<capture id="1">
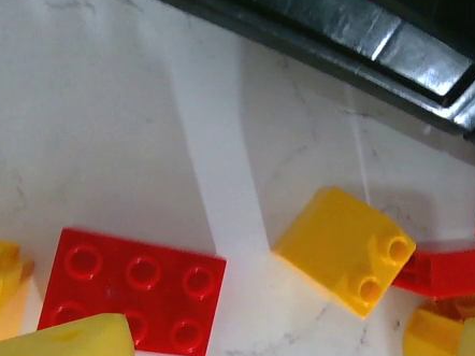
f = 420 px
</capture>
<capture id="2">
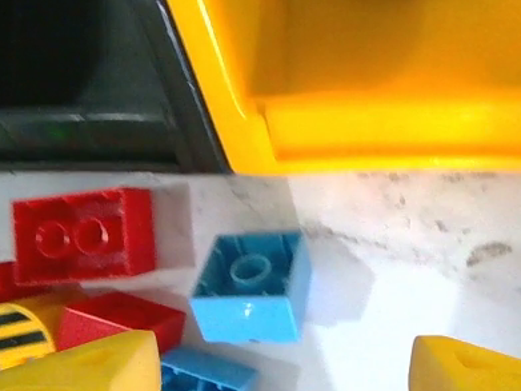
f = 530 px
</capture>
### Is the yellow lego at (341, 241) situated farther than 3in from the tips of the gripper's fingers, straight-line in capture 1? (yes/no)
no

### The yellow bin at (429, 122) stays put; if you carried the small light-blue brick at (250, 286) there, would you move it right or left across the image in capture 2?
right

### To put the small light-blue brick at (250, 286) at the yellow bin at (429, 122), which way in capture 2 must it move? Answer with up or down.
up

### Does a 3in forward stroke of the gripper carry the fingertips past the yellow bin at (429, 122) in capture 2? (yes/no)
yes

